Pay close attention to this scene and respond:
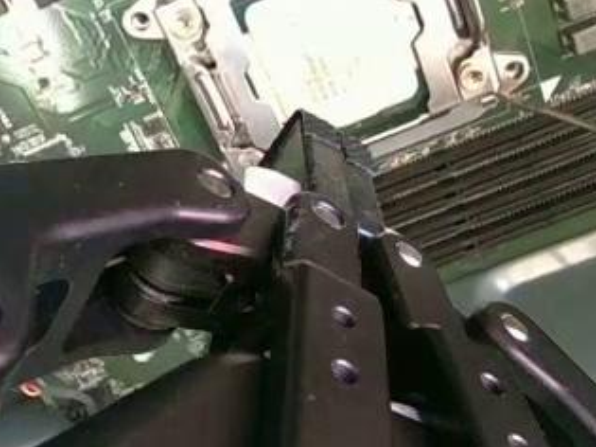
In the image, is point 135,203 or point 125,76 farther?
point 125,76

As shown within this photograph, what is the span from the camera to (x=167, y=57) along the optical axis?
0.714 feet

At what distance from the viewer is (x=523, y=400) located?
0.326 feet

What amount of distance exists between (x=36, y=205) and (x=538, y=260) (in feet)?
0.650

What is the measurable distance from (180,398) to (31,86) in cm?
16.4

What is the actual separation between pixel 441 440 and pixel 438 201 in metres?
0.153

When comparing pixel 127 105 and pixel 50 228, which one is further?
pixel 127 105

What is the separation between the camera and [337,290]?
10.3cm

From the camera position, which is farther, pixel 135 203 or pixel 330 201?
pixel 330 201

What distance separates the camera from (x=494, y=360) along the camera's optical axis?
106 mm

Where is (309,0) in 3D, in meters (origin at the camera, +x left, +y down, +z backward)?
(-0.003, -0.061, -0.204)

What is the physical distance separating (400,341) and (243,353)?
2.8 cm

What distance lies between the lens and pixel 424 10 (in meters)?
0.208

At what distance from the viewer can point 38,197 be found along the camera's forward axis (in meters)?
0.092

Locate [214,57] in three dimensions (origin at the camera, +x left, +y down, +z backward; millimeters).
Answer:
(24, -48, -215)

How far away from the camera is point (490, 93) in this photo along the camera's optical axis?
0.225 meters

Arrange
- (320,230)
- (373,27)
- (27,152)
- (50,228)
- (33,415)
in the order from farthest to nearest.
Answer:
1. (33,415)
2. (27,152)
3. (373,27)
4. (320,230)
5. (50,228)

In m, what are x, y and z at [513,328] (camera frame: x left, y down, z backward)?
(-0.035, 0.017, -0.124)

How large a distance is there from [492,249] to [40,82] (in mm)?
153

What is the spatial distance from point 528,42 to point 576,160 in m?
0.042

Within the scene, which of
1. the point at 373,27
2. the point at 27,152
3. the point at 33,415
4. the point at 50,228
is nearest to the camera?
the point at 50,228

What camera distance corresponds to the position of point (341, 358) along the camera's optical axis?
3.51 inches

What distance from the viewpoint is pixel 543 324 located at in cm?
23.0
